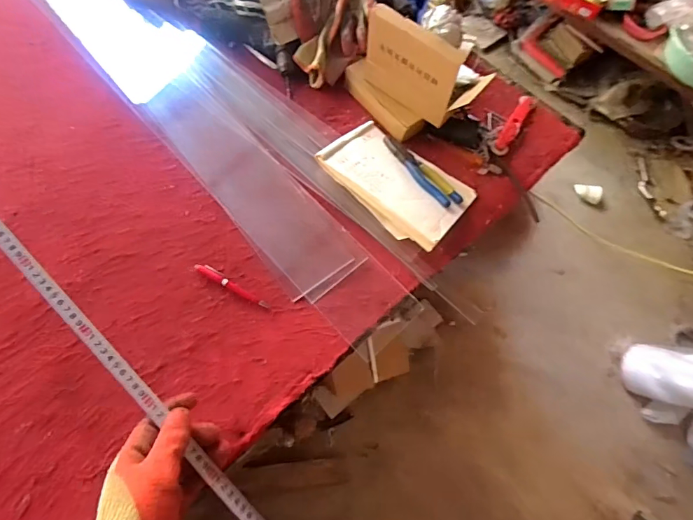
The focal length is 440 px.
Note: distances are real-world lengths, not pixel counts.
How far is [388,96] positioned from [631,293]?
1.583m

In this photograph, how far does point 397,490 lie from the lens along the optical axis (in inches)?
53.16

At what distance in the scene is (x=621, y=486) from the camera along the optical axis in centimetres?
142.8

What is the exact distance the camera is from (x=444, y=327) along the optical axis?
1.543 m

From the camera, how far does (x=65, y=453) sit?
1.836 ft

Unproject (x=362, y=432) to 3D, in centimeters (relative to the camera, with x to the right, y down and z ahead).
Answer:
(4.6, 55.0, 140.2)

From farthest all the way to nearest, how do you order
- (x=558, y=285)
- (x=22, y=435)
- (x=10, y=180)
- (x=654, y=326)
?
(x=654, y=326) > (x=558, y=285) > (x=10, y=180) > (x=22, y=435)

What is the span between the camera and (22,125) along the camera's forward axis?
0.787m

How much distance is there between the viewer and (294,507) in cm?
126.1

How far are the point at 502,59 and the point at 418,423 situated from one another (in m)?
1.920

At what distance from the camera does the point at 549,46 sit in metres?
2.159

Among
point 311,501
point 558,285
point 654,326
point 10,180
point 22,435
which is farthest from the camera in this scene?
point 654,326

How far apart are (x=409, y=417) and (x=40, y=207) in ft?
3.891

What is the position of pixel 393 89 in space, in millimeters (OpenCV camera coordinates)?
(84, -320, 820)

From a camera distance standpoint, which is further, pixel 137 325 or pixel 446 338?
pixel 446 338

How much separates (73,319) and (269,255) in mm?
332

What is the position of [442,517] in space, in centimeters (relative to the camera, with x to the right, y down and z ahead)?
(28.1, 76.9, 132.3)

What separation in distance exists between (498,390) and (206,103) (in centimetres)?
125.3

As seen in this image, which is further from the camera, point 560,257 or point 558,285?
point 560,257

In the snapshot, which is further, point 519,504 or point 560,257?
point 560,257

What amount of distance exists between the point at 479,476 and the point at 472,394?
0.802 feet

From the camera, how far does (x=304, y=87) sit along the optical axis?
89.6 centimetres

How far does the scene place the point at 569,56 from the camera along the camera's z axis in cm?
205.7
